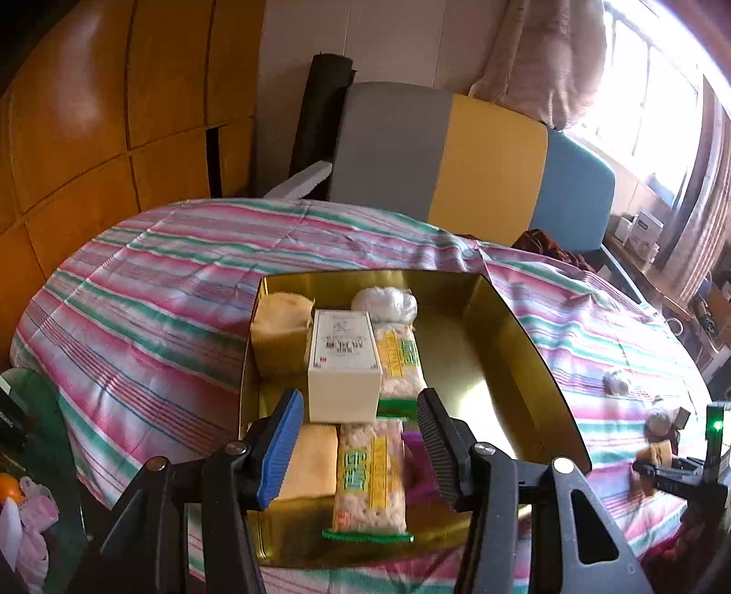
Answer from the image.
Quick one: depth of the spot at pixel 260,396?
From the viewpoint of this photo, the spot at pixel 260,396 is 240 millimetres away.
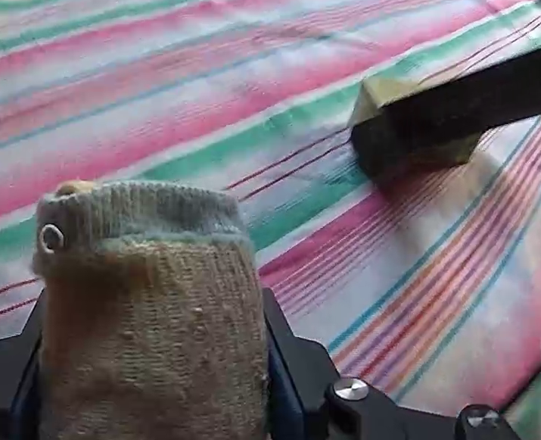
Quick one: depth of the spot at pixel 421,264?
From the viewpoint of this photo, the spot at pixel 421,264 is 196 millimetres away.
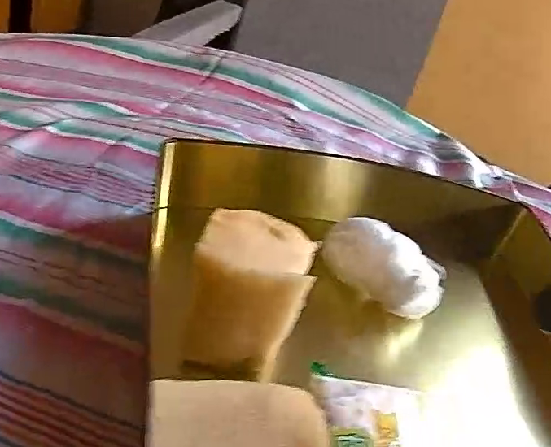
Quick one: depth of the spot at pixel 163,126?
From the viewpoint of this photo, the spot at pixel 163,126 is 418 millimetres away.
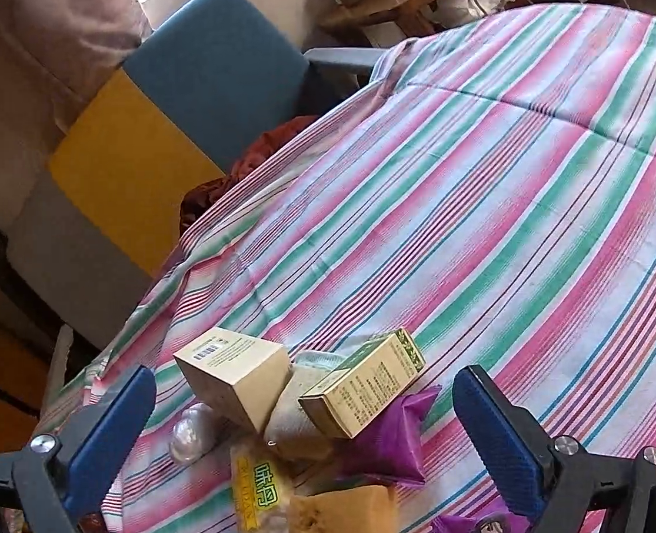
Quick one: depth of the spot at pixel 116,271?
From the viewpoint of this photo, the spot at pixel 116,271 is 961 millimetres away.
